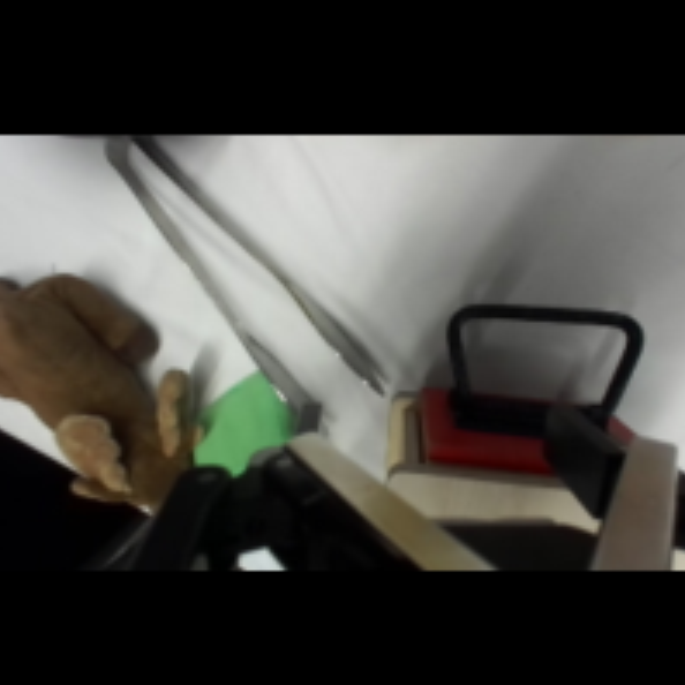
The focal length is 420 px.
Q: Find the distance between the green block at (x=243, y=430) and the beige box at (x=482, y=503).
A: 164 mm.
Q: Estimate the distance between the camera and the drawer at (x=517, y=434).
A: 240 mm.
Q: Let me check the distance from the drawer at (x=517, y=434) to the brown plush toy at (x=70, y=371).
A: 271 mm.
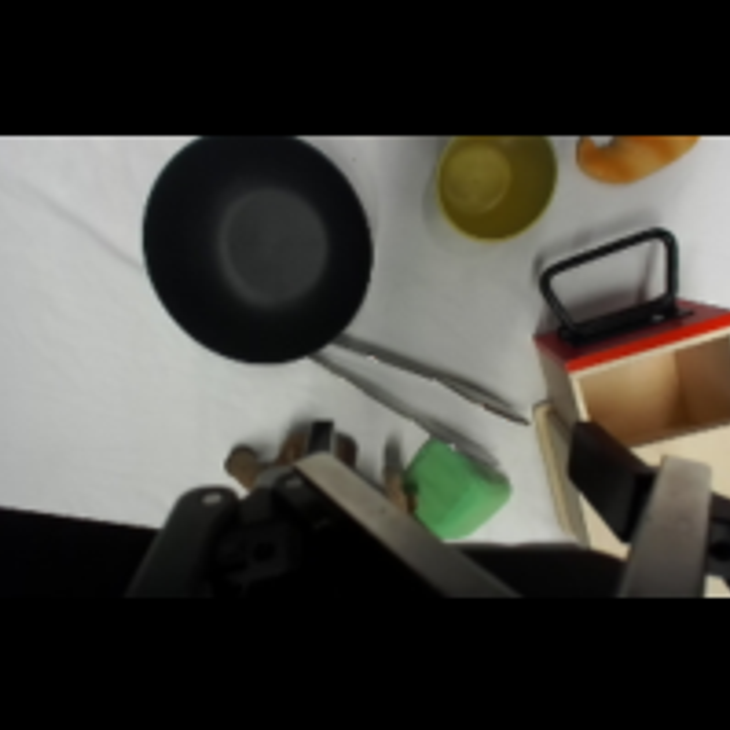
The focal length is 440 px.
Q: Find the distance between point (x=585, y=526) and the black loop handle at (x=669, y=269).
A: 218 mm.
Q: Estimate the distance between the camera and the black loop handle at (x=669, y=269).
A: 346 mm.
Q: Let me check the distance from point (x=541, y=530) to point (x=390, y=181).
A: 394 mm.
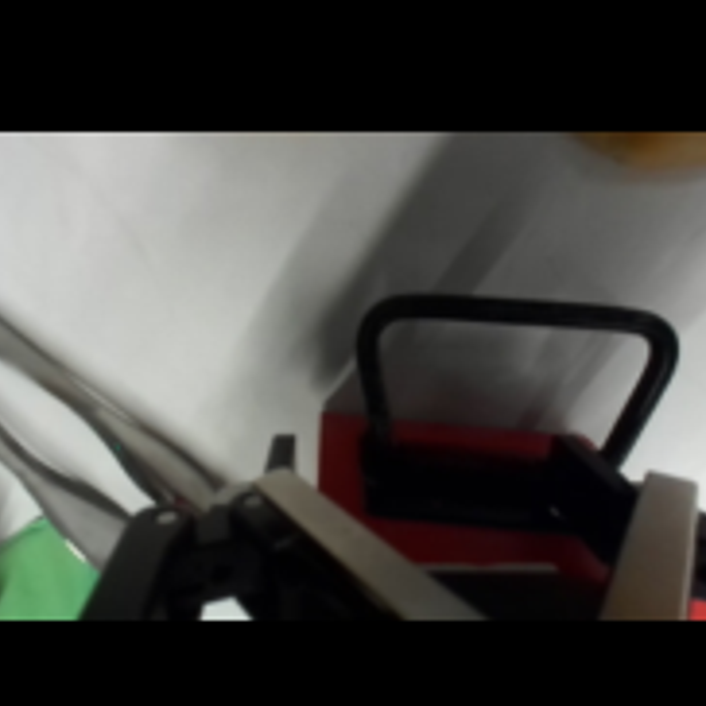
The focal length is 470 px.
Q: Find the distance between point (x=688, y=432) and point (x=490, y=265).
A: 126 mm.
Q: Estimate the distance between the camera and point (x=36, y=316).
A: 187 mm.
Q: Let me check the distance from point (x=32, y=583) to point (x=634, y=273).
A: 301 mm.
